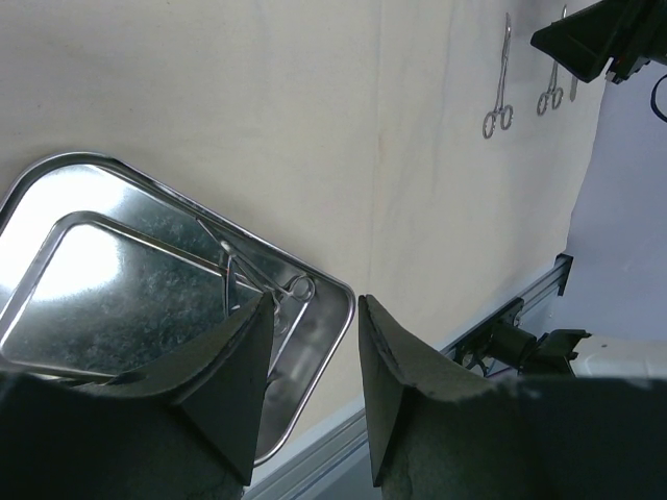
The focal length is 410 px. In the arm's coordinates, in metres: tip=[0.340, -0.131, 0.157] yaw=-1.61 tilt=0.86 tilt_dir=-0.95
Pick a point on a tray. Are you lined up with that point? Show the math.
Tray: pixel (105, 282)
Where the gripper would land if lowered straight down: (168, 215)
Offset right in the image ≈ -0.042 m
Offset up in the image ≈ -0.032 m
Image right, in the arm's axes = (cos(yaw), sin(yaw)) = (cos(-1.61), sin(-1.61)) = (-0.039, -0.999)
Image up, in the arm's axes = (-sin(yaw), cos(yaw)) = (0.999, -0.039)
Move = offset right * image right + offset up * image up = -0.042 * (-0.039, -0.999) + (-0.032) * (0.999, -0.039) = (-0.030, 0.043) m
New position = tip + move = (0.340, -0.131) + (-0.030, 0.043) = (0.310, -0.088) m
Length of the move = sqrt((-0.030)^2 + 0.043^2) = 0.052 m
Lined up (within 0.02 m)? 0.052 >= 0.02, so no
